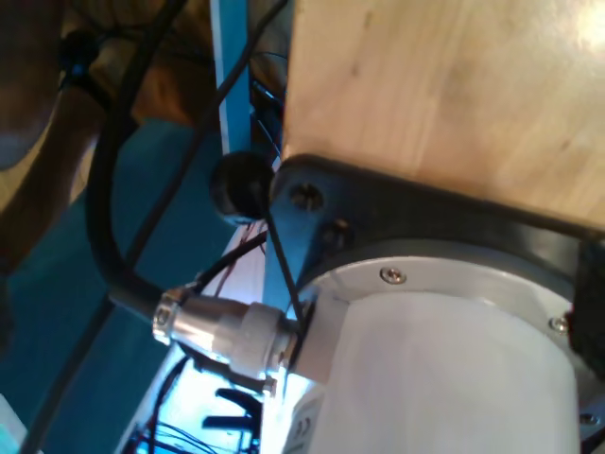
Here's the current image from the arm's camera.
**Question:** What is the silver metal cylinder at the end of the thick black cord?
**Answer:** It is a cable connector plugged into the side of the pale machine part.

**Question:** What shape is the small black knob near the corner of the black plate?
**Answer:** It is round, like a ball.

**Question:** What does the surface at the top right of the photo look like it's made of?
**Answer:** It looks like light brown wood with a shiny finish.

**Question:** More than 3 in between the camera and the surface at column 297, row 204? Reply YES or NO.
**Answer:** YES

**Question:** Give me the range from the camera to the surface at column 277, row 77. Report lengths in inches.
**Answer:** 43.7 in

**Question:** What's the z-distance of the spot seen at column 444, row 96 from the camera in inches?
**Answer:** 6.0 in

